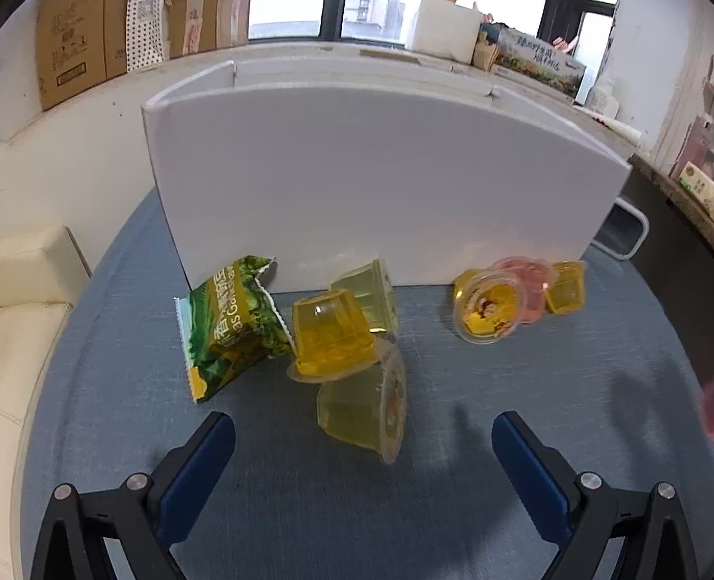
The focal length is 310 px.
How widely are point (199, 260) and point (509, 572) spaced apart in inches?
8.74

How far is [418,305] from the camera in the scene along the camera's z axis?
0.190 meters

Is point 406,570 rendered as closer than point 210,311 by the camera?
Yes

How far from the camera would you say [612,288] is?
0.776 ft

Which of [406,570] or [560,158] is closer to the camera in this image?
[406,570]

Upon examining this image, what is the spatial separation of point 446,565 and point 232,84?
38.5 cm

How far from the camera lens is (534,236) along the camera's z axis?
18.0 centimetres

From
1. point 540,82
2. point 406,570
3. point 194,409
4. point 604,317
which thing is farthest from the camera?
point 540,82

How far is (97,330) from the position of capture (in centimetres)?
15.0

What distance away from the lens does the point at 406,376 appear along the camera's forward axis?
15.5 centimetres

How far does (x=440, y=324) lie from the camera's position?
0.182 metres

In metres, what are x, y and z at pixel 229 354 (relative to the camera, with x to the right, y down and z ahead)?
(-0.061, 0.030, 0.138)

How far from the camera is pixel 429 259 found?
0.184m

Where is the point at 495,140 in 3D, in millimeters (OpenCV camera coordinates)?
(66, -74, 129)

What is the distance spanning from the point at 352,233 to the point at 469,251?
0.075 metres

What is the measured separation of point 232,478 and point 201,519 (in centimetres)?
2.5

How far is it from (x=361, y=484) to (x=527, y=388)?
0.358ft

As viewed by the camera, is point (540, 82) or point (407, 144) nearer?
point (407, 144)

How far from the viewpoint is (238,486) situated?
4.24 inches

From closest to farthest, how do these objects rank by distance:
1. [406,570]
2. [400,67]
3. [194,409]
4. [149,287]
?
[406,570]
[194,409]
[149,287]
[400,67]

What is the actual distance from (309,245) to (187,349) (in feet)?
0.281

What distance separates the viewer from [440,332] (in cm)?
17.7

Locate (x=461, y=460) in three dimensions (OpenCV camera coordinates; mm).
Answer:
(49, 79, 125)
